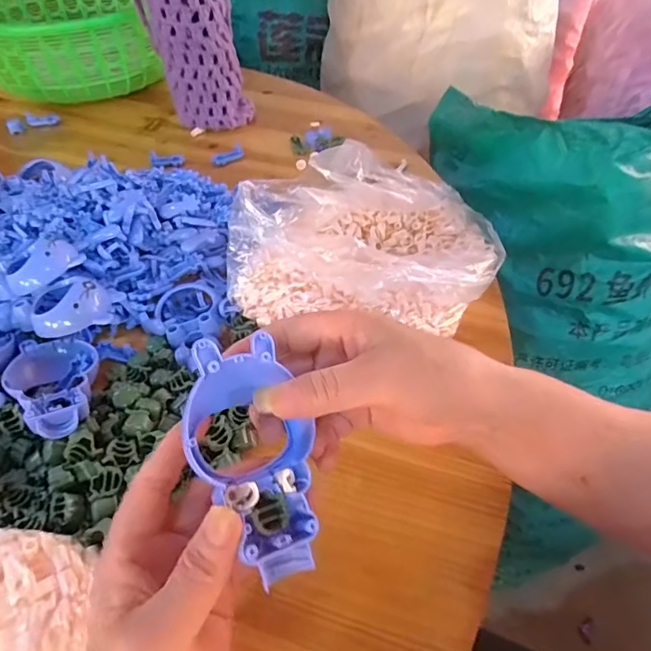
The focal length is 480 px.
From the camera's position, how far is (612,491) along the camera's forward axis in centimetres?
25.9

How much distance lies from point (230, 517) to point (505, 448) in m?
0.146

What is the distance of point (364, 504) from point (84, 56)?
66.7 cm

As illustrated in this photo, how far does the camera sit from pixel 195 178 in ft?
1.623

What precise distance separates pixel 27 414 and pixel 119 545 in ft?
0.512

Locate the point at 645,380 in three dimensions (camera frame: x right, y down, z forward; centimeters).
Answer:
(41.0, 7.0, 61.6)

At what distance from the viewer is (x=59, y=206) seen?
1.505ft

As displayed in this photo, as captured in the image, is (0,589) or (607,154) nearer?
(0,589)

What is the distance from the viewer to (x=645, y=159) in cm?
44.9

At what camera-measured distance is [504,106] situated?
0.877 m

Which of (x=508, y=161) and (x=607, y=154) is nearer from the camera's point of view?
(x=607, y=154)

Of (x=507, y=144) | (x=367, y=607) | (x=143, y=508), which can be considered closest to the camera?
(x=143, y=508)

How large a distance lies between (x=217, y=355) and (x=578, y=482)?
0.658ft

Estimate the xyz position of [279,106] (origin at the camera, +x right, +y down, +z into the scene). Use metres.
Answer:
(-0.070, -0.331, 0.724)

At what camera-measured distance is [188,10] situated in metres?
0.547

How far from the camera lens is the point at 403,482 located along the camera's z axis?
321 millimetres

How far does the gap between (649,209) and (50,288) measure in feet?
1.875

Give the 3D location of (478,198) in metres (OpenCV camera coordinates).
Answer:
(0.183, -0.152, 0.575)

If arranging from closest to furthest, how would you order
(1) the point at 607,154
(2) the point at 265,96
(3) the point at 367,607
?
(3) the point at 367,607
(1) the point at 607,154
(2) the point at 265,96

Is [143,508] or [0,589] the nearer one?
[143,508]

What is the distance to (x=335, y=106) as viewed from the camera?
2.329 feet

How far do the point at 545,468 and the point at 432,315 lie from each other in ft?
0.508

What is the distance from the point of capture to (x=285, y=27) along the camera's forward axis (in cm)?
110.9
